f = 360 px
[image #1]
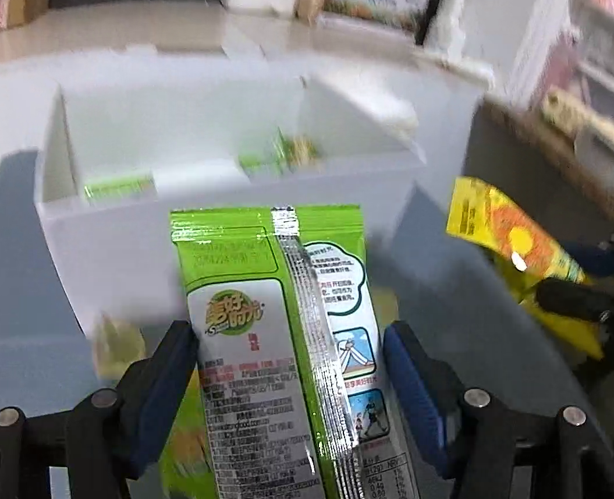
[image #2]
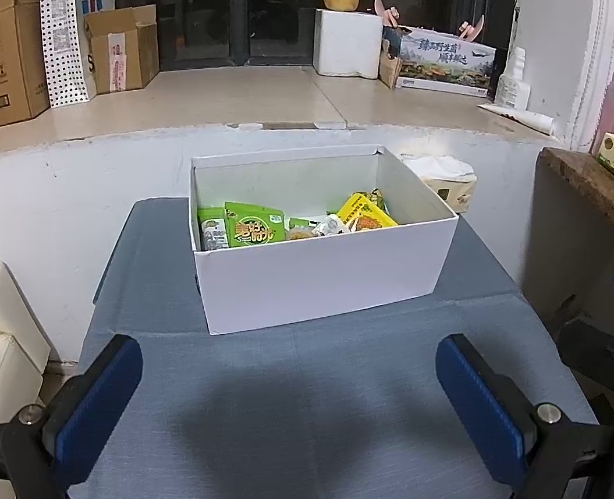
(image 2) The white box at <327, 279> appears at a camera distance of 0.370 metres.
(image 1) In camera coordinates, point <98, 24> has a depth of 0.438 metres.
